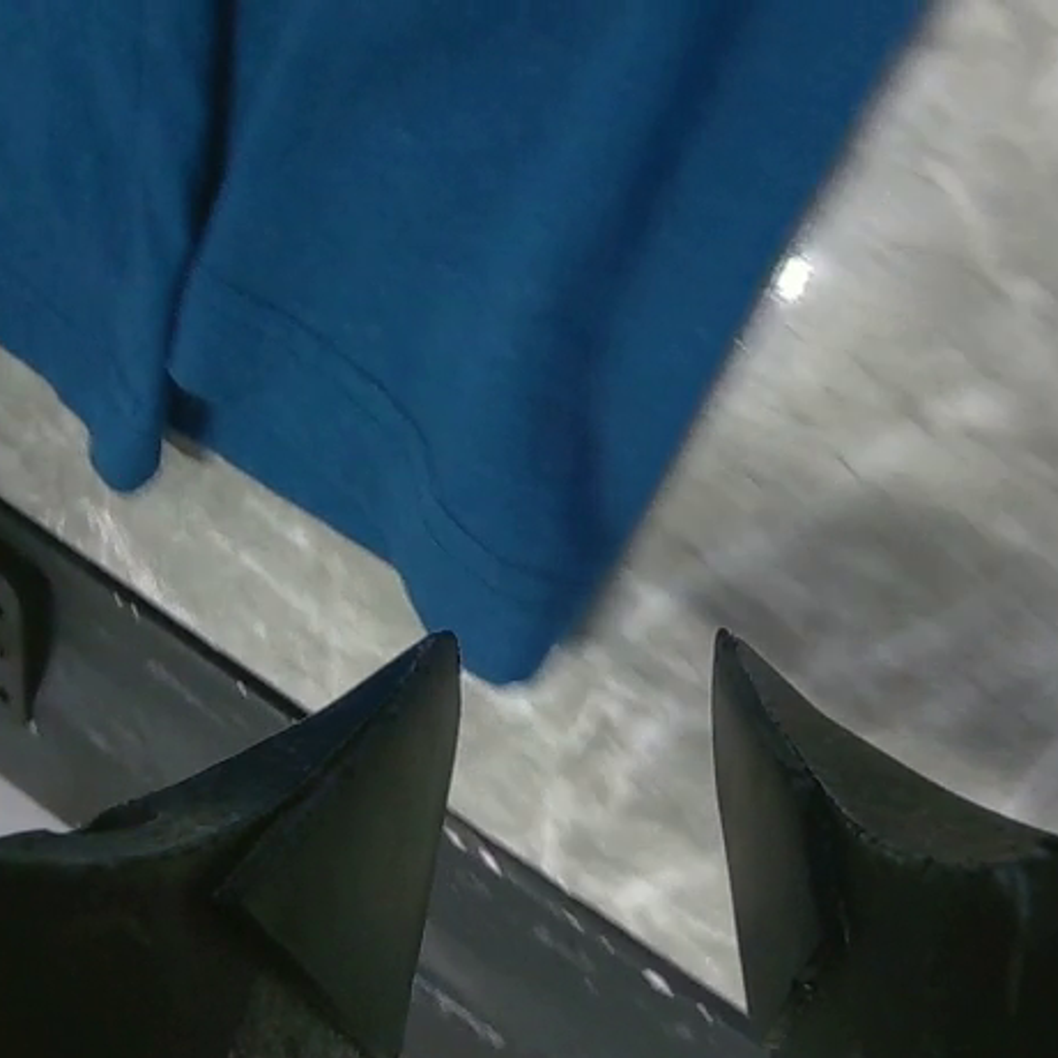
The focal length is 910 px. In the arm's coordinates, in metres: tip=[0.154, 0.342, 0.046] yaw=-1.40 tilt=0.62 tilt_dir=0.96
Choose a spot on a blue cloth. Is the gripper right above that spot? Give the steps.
Blue cloth: at (428, 254)
Spot straight below the gripper: (665, 575)
Offset right in the picture ≈ -0.044 m
Offset up in the picture ≈ 0.058 m
Picture right, in the arm's axes = (cos(yaw), sin(yaw)) = (cos(-1.40), sin(-1.40)) = (0.170, -0.985)
Picture up, in the arm's axes = (-sin(yaw), cos(yaw)) = (0.985, 0.170)
Move = offset right · picture right + offset up · picture up = -0.044 · (0.170, -0.985) + 0.058 · (0.985, 0.170) = (0.050, 0.053) m
Goal = tip + move = (0.154, 0.342) + (0.050, 0.053) = (0.204, 0.395) m
Length of the move = √(0.050² + 0.053²) = 0.073 m
Lined up (within 0.02 m)? 0.073 ≥ 0.02, so no
